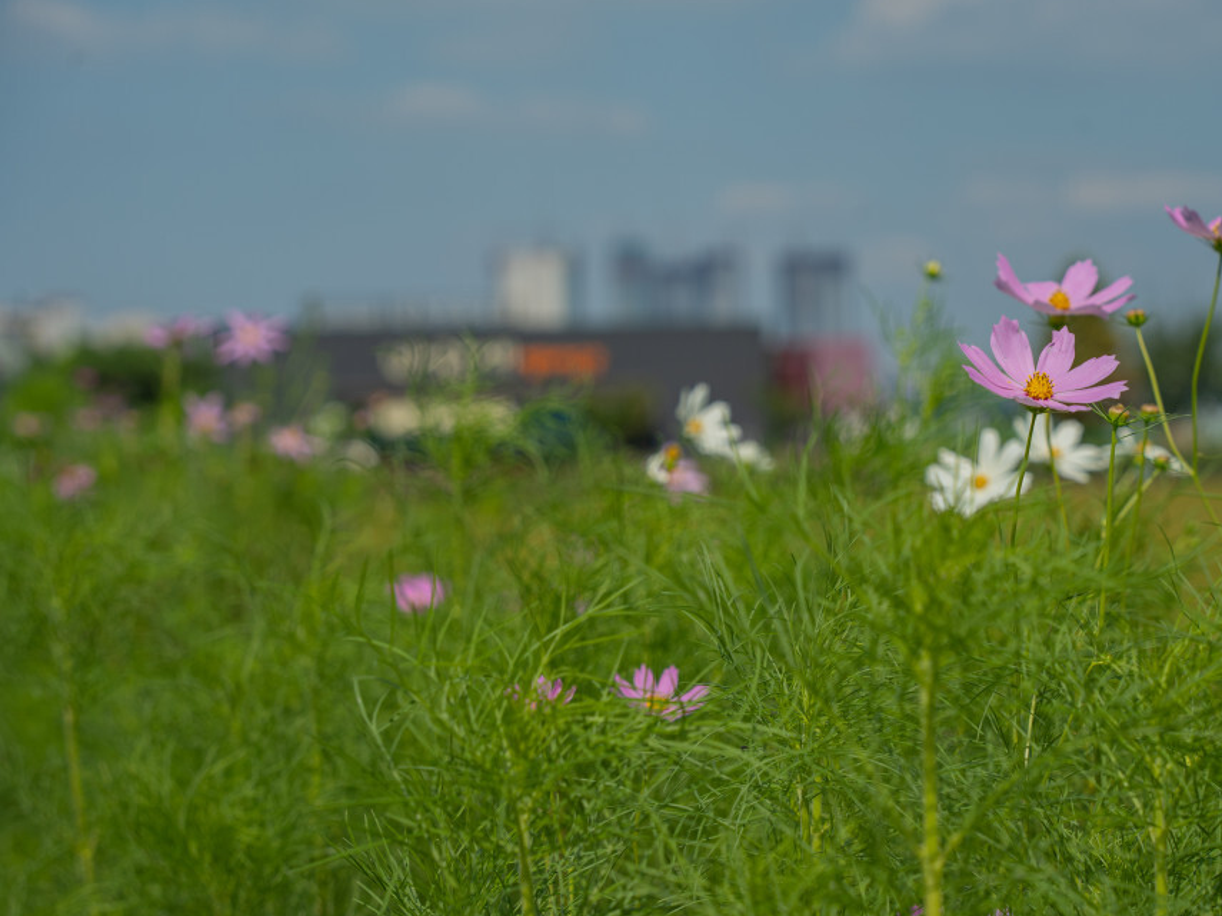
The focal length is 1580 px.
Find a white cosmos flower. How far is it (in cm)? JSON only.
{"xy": [975, 476], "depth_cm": 79.8}
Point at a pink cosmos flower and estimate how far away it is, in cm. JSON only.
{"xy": [1042, 373], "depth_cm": 65.5}
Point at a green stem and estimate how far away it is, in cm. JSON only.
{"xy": [75, 755], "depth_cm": 100.6}
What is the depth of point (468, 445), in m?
1.013
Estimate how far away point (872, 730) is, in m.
0.634
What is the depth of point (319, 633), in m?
0.973
